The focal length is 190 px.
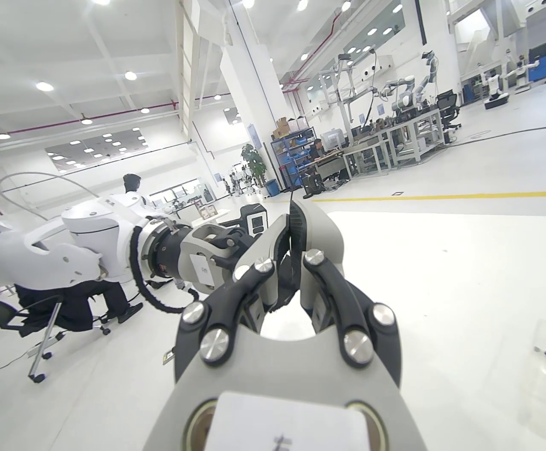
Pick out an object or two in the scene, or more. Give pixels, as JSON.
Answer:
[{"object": "held zip tie", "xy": [291, 197]}]

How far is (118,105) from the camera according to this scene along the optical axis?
5.994m

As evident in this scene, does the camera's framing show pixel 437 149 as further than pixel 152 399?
Yes

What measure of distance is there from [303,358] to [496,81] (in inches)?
321.44

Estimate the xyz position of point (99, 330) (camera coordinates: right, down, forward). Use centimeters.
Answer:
(-214.0, 134.3, 213.8)

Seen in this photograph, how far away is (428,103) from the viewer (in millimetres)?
4229

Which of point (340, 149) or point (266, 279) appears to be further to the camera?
point (340, 149)

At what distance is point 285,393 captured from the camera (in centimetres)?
5.0

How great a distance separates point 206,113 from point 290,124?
393.5cm

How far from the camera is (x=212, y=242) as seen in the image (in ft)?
0.603

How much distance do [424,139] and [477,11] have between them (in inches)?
184.89

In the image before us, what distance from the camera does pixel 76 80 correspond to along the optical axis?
15.358ft

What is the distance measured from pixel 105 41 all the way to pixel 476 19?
925.0cm

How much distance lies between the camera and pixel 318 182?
4.375 metres

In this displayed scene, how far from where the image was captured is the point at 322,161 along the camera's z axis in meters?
4.417

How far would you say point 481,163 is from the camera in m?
2.516

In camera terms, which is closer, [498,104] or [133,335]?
[133,335]

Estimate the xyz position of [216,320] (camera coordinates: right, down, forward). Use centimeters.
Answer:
(-2.5, 3.7, 6.4)
